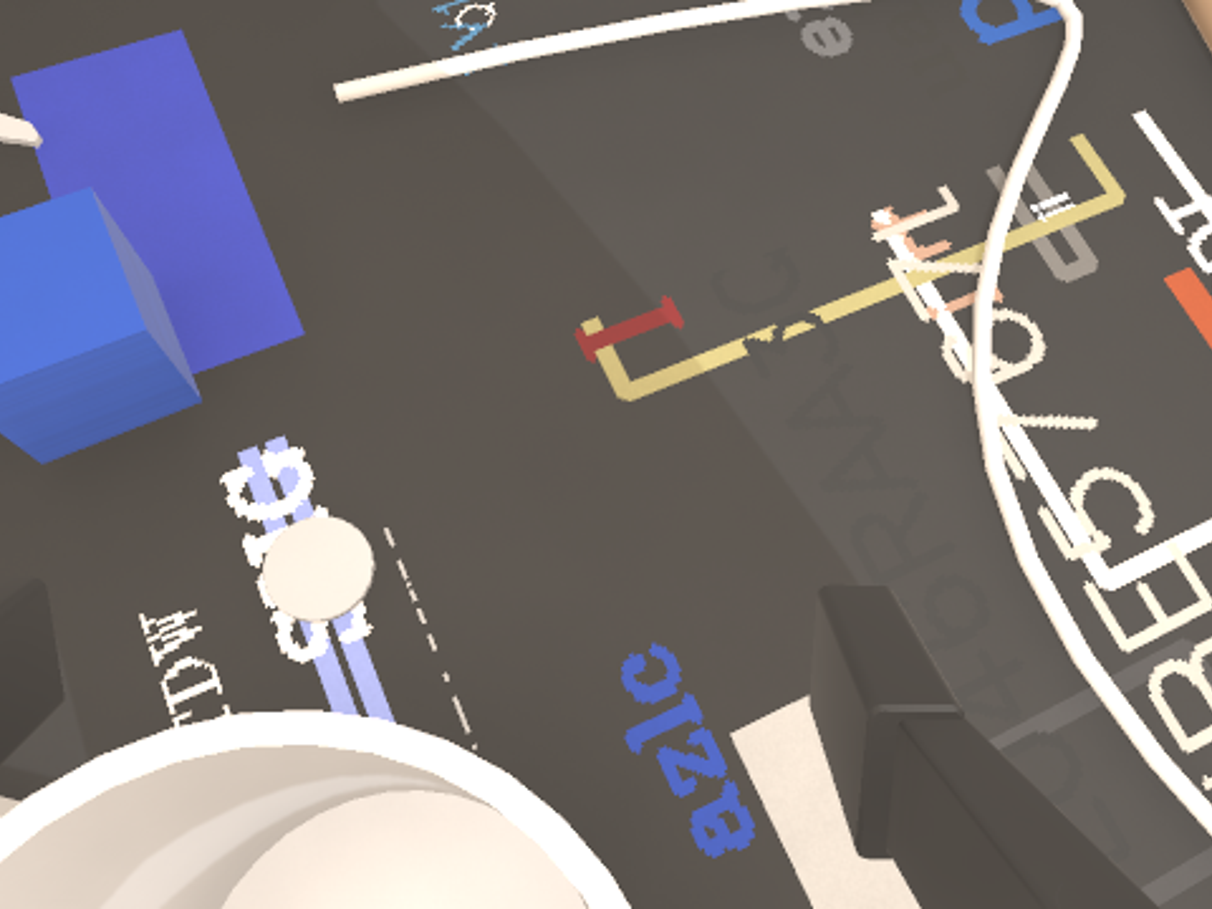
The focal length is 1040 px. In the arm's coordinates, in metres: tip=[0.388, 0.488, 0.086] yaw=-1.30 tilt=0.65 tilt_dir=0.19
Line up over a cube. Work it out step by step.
Cube: at (54, 326)
Spot straight below the gripper: (466, 697)
Offset right in the picture ≈ -0.069 m
Offset up in the picture ≈ 0.054 m
Picture right, in the arm's axes = (cos(yaw), sin(yaw)) = (cos(-1.30), sin(-1.30)) = (0.267, -0.964)
Picture up, in the arm's axes = (-sin(yaw), cos(yaw)) = (0.964, 0.267)
Move = offset right * picture right + offset up * picture up = -0.069 * (0.267, -0.964) + 0.054 * (0.964, 0.267) = (0.034, 0.081) m
New position = tip + move = (0.388, 0.488) + (0.034, 0.081) = (0.422, 0.569) m
Distance to move = sqrt(0.034^2 + 0.081^2) = 0.088 m
Lined up before the move (within 0.02 m)? 0.088 >= 0.02, so no
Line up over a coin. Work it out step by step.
Coin: at (319, 569)
Spot straight below the gripper: (466, 697)
Offset right in the picture ≈ -0.028 m
Offset up in the picture ≈ 0.022 m
Picture right, in the arm's axes = (cos(yaw), sin(yaw)) = (cos(-1.30), sin(-1.30)) = (0.267, -0.964)
Picture up, in the arm's axes = (-sin(yaw), cos(yaw)) = (0.964, 0.267)
Move = offset right * picture right + offset up * picture up = -0.028 * (0.267, -0.964) + 0.022 * (0.964, 0.267) = (0.014, 0.033) m
New position = tip + move = (0.388, 0.488) + (0.014, 0.033) = (0.402, 0.521) m
Distance to move = sqrt(0.014^2 + 0.033^2) = 0.036 m
Lined up before the move (within 0.02 m)? 0.036 >= 0.02, so no
